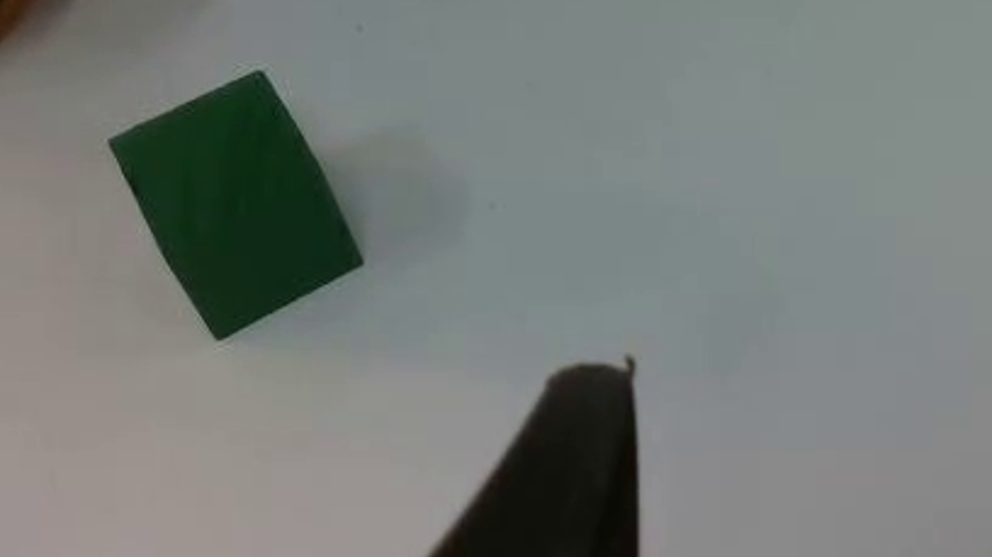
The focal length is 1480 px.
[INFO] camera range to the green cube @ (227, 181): 429 millimetres
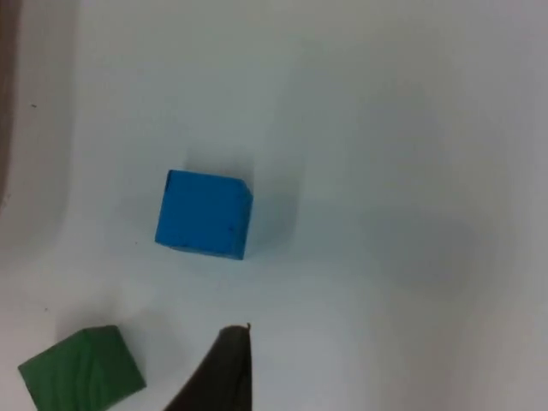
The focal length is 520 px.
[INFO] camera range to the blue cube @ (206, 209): 331 millimetres
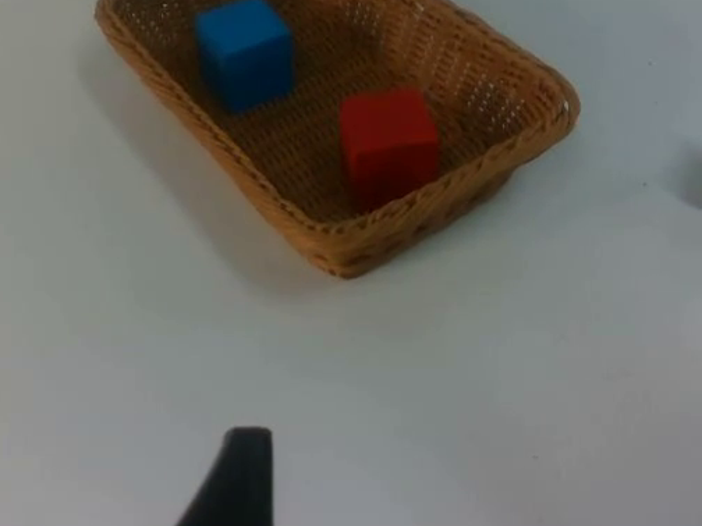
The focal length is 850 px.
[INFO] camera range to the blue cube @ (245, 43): 551 millimetres
